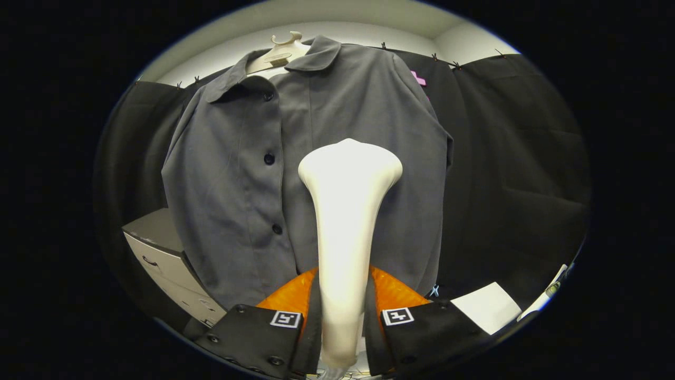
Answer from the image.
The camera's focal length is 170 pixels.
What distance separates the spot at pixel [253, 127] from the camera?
About 189 mm.
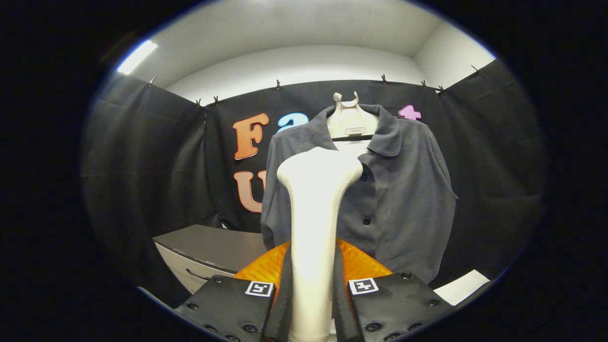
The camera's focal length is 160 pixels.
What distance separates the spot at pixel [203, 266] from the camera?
About 319 mm.
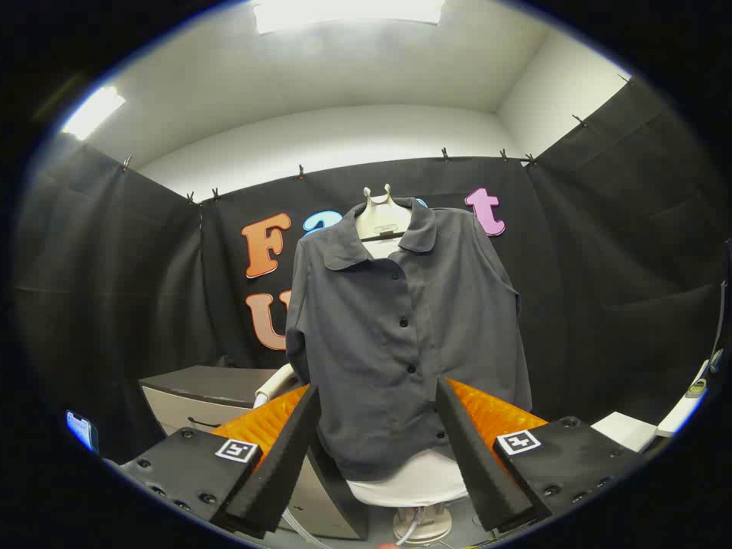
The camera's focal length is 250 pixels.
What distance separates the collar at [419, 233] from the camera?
About 481 mm.
